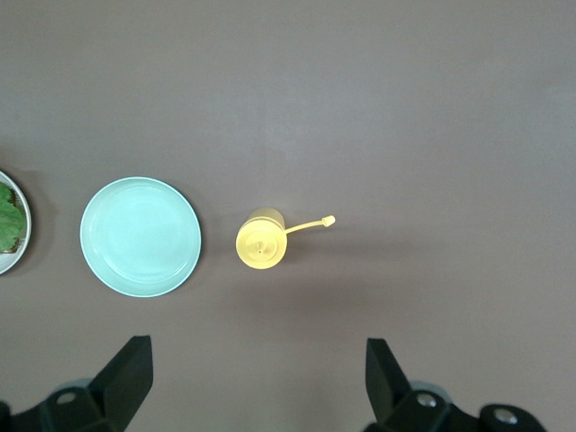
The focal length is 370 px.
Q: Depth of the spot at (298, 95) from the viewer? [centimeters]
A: It's 58 centimeters away.
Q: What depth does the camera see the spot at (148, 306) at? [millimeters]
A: Somewhere near 630 millimeters.
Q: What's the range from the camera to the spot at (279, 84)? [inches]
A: 23 inches or so.
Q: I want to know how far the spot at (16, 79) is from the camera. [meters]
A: About 0.59 meters from the camera.
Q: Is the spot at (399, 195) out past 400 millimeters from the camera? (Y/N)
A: Y
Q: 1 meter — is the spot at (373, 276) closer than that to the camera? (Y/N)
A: Y
